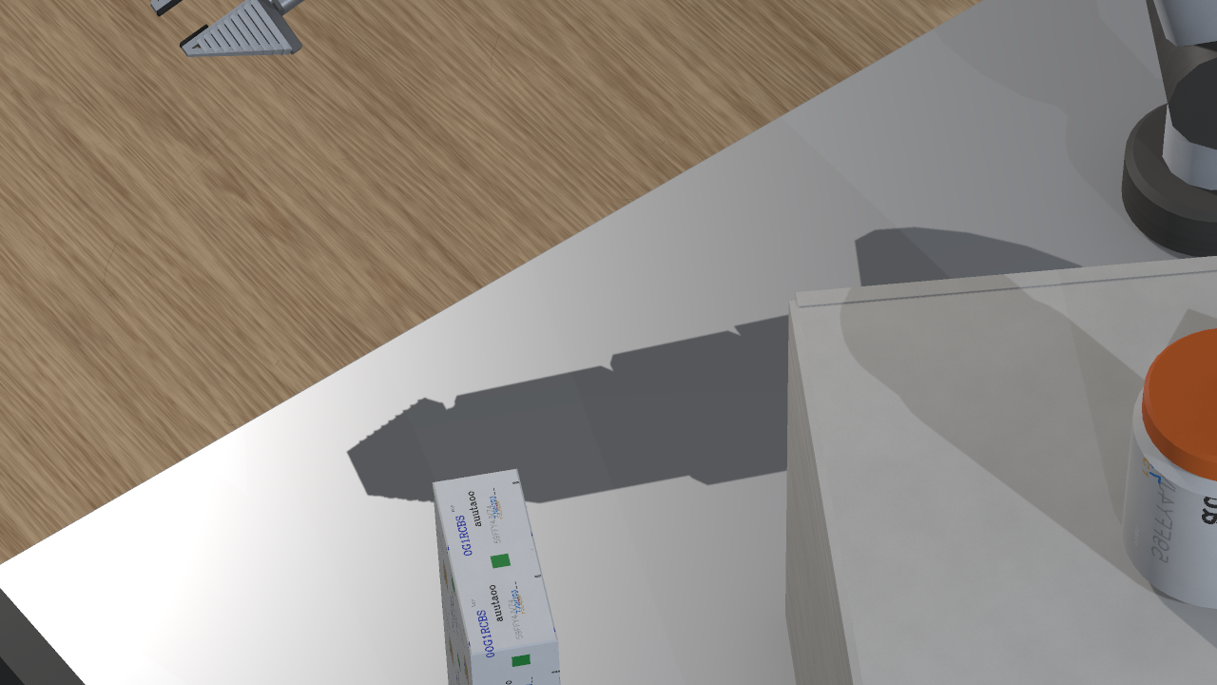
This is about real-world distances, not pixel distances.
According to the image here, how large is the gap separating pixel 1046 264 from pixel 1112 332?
33.8 cm

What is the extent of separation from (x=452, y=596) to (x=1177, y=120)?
1.611 ft

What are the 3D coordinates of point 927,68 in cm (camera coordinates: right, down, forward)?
(17.2, -14.8, 242.4)

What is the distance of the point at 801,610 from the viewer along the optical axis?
2084 mm

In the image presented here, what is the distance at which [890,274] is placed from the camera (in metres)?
2.323

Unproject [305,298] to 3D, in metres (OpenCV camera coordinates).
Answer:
(-0.222, -0.032, 3.285)

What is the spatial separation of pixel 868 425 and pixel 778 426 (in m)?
0.300

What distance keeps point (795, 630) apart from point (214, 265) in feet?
4.127

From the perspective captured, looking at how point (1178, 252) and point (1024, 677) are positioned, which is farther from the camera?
point (1178, 252)

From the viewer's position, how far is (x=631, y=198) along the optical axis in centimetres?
334.5

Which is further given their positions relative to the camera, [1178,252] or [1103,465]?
[1178,252]

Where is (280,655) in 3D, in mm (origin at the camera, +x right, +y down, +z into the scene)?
(-159, 151, 2165)

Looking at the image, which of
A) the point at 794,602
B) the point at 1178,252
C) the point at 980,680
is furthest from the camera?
the point at 1178,252

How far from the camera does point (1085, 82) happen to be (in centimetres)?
241.4

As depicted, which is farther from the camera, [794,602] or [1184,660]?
[794,602]

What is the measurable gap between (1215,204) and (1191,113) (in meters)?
0.071

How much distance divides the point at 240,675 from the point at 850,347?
0.367 m

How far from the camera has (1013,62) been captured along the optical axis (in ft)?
7.956

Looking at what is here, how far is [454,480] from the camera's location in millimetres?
2009

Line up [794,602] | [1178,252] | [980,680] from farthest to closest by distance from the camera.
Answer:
1. [1178,252]
2. [794,602]
3. [980,680]

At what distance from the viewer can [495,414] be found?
2.265 meters

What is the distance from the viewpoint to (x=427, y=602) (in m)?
2.185

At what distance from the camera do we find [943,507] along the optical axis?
1924 mm
